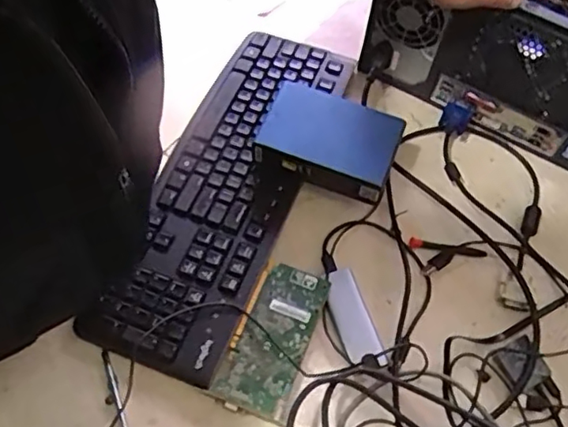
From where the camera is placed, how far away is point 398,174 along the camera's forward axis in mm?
644

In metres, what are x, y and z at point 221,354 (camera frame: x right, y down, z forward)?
(-0.057, 0.130, 0.555)

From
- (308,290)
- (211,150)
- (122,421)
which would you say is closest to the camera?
(122,421)

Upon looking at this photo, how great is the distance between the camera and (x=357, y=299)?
0.597 metres

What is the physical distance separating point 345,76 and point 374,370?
34.1 centimetres

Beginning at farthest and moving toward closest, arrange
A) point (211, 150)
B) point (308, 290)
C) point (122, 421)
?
point (211, 150)
point (308, 290)
point (122, 421)

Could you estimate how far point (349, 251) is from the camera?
624 millimetres

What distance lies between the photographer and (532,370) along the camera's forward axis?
0.568 meters

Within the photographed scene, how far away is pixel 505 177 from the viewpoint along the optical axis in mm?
677

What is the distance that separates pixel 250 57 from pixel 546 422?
0.493 metres

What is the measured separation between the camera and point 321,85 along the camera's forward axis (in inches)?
27.55

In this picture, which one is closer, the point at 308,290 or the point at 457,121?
the point at 308,290

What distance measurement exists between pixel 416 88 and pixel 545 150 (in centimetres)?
16.1

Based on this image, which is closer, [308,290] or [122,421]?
[122,421]

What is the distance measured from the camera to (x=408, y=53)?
0.679 metres

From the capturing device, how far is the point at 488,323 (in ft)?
1.970

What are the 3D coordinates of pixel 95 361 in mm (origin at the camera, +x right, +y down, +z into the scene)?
(-174, 137, 558)

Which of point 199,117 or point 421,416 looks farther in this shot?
point 199,117

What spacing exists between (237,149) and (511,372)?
0.353 metres

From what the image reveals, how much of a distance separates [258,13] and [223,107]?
1025 mm

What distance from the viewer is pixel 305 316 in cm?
57.6

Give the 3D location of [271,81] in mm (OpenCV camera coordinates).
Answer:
(-14, -151, 691)

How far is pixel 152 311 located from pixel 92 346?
64 millimetres
